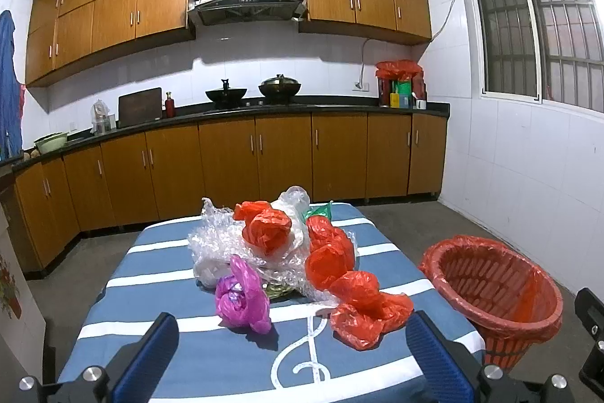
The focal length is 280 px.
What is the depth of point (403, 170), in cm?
196.5
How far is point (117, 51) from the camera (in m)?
1.438
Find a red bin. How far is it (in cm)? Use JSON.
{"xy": [510, 299], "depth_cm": 44.2}
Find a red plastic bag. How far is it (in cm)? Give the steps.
Location: (266, 231)
Edges: (247, 242), (273, 208)
Span in pixels = √((273 − 247)² + (242 − 208)²) = 43 px
Physical span ≈ 6.0 cm
Depth = focal length × physical span ÷ span in pixels = 280 × 6.0 ÷ 43 = 39.1 cm
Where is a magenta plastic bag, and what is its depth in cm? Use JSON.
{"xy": [249, 309], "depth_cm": 29.3}
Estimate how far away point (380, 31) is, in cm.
169.1
